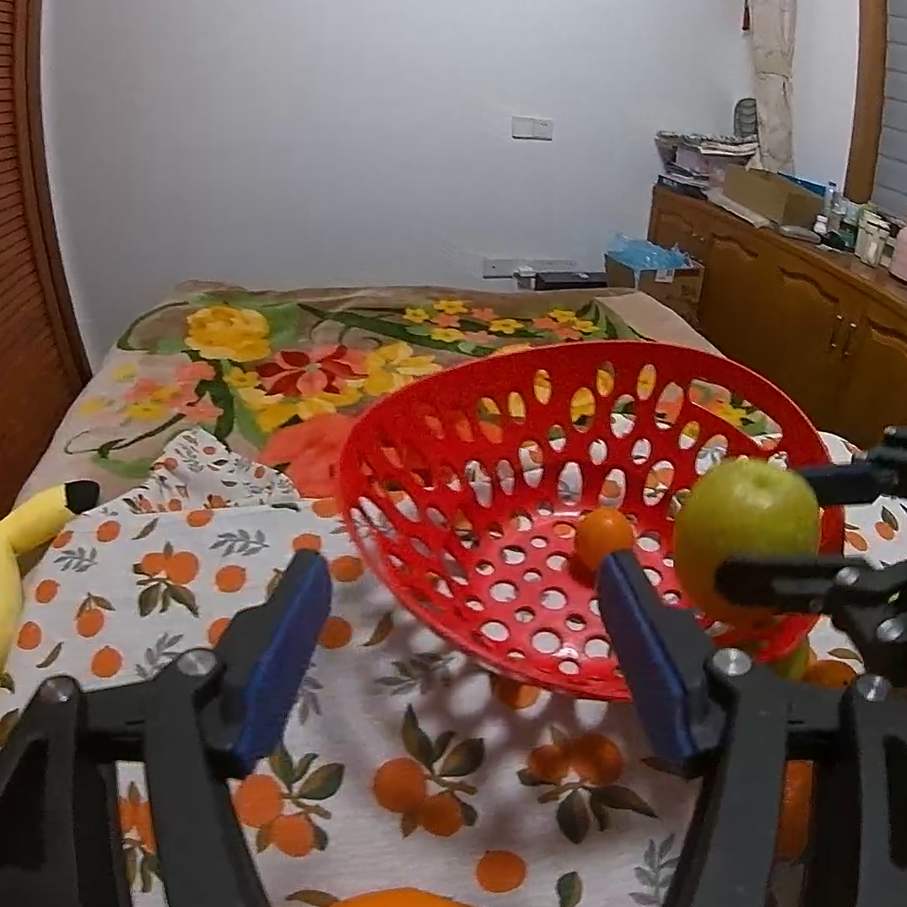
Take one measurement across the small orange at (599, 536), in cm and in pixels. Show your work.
True size ≈ 3.4 cm
Endpoints: (575, 552), (627, 519)
Apparent size = √((627 − 575)² + (552 − 519)²) = 62 px
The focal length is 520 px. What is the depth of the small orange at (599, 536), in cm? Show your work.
Depth = focal length × true size ÷ apparent size = 520 × 3.4 ÷ 62 = 28.5 cm
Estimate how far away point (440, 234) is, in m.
2.01
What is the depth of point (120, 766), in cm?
16.6
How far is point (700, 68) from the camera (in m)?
1.73
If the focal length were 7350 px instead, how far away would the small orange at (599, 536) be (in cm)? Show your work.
Depth = focal length × true size ÷ apparent size = 7350 × 3.4 ÷ 62 = 403.1 cm
